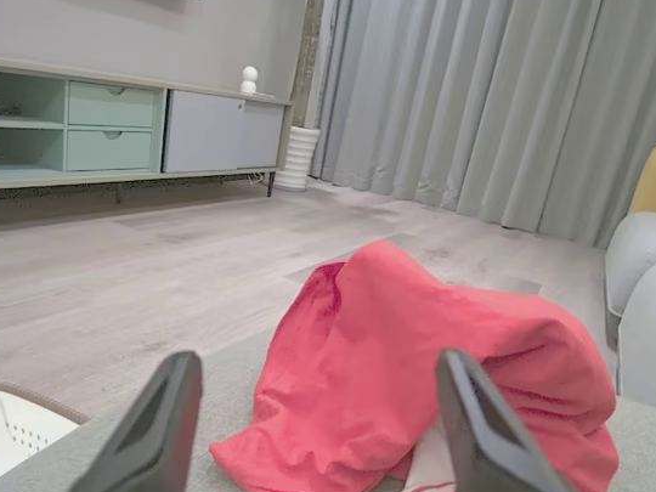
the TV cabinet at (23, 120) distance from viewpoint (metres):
1.8
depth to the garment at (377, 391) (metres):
0.3
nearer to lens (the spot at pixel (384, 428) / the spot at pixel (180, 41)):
spot at pixel (384, 428)
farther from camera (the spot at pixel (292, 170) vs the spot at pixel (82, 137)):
spot at pixel (292, 170)
